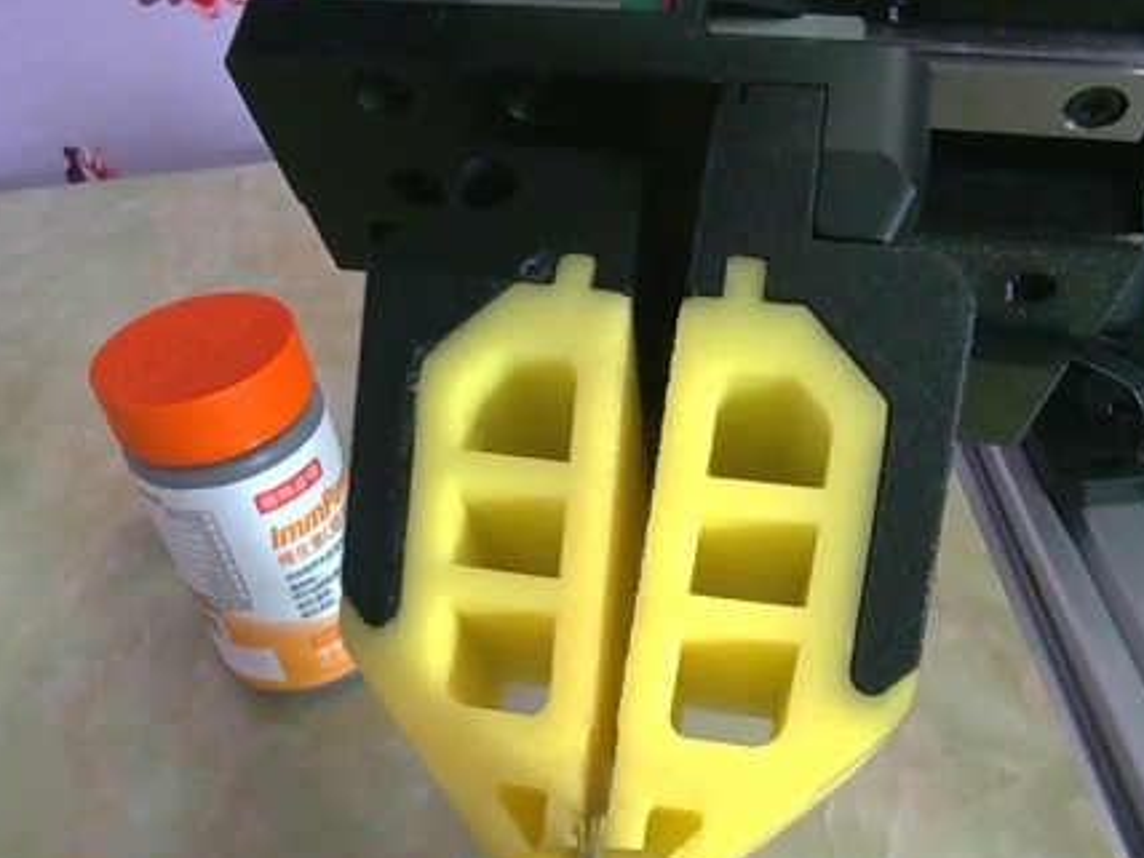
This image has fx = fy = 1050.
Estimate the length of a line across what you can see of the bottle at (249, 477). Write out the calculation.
Physical span ~ 11.3 cm
Edge pixels: (170, 305), (341, 677)
Span in the image = sqrt((341 - 170)**2 + (677 - 305)**2) = 409 px
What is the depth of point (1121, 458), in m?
0.337
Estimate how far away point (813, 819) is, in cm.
26.2
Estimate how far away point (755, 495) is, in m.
0.096
